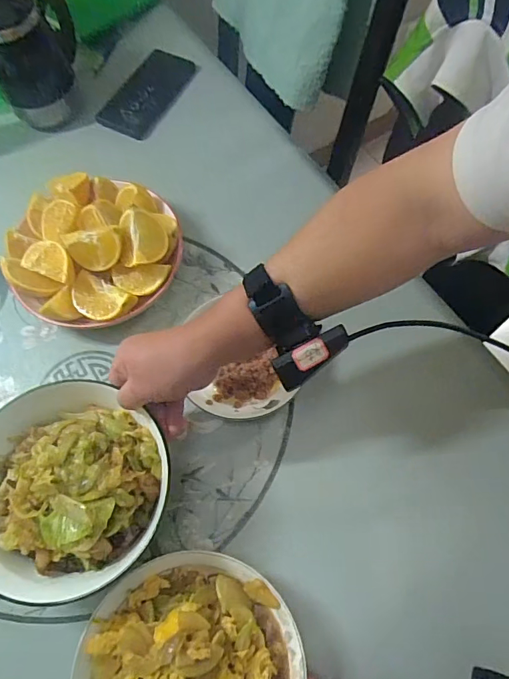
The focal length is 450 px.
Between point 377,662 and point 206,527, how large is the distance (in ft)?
0.659

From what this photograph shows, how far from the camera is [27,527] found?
38.9 cm

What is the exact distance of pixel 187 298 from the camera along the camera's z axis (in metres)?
0.559

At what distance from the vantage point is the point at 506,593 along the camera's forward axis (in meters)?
0.403

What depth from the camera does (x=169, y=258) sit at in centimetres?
53.3

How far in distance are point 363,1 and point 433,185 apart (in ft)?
1.621

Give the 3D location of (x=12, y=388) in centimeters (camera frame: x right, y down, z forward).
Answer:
(-27.4, 6.0, 52.3)

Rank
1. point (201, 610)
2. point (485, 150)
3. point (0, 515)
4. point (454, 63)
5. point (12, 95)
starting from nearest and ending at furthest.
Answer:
1. point (485, 150)
2. point (201, 610)
3. point (0, 515)
4. point (454, 63)
5. point (12, 95)

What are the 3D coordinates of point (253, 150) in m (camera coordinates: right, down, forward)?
(0.001, -0.248, 0.637)

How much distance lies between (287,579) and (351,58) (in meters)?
0.769

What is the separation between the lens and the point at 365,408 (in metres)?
0.493

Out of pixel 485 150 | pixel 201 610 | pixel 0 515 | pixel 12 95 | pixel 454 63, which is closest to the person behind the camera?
pixel 485 150

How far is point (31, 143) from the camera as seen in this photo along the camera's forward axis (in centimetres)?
66.2

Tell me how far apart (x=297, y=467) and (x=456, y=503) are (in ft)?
0.552

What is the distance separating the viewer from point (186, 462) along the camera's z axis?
18.79 inches

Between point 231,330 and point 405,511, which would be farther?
point 405,511

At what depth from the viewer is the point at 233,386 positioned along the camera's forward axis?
49.2 cm

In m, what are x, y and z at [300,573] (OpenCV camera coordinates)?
(0.046, 0.234, 0.425)

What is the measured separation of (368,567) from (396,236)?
31.6 centimetres

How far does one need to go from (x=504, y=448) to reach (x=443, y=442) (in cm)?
6.2

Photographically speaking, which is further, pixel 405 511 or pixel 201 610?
pixel 405 511

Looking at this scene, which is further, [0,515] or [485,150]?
[0,515]

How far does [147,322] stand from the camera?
0.548m
